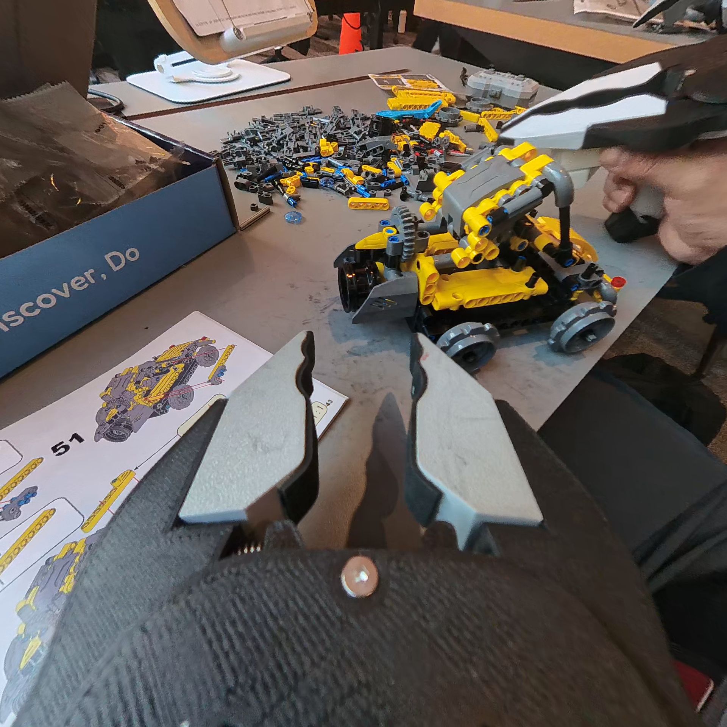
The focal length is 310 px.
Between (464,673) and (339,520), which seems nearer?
(464,673)

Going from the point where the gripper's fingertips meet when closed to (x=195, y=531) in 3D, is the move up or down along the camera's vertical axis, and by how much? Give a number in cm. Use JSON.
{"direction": "down", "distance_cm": 4.8}

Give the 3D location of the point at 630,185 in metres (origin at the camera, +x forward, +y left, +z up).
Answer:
(0.249, -0.217, 0.145)

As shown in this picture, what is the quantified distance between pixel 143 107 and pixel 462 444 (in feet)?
2.013

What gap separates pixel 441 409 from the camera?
89 mm

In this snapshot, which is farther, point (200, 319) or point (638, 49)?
point (638, 49)

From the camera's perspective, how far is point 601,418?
0.282m

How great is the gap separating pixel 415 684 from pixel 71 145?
32.3cm

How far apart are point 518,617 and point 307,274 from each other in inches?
9.14

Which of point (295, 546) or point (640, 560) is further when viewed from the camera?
point (640, 560)

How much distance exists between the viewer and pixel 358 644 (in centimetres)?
4.3

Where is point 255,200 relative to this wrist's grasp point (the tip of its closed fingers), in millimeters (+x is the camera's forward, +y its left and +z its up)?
(147, 106, 145)

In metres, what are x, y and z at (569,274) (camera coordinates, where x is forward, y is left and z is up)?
(0.193, -0.130, 0.056)

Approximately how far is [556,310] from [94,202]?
0.308 m

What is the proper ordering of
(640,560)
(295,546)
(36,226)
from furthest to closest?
1. (640,560)
2. (36,226)
3. (295,546)

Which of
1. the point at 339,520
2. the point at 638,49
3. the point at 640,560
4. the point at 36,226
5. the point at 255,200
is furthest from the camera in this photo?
the point at 638,49

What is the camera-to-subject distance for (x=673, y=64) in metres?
0.209

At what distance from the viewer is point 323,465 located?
155 millimetres

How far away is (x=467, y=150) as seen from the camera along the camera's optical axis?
1.259ft

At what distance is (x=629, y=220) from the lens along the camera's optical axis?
267 millimetres

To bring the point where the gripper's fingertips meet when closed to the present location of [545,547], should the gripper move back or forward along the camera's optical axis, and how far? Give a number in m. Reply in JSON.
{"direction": "back", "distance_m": 0.095}

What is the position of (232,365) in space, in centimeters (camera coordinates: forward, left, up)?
(18.6, 8.0, -0.1)

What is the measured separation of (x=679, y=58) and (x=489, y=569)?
0.349 meters

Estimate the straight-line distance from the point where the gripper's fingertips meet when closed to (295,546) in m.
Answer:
0.108

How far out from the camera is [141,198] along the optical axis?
0.188m

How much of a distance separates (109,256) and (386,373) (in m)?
0.185

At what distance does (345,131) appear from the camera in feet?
1.270
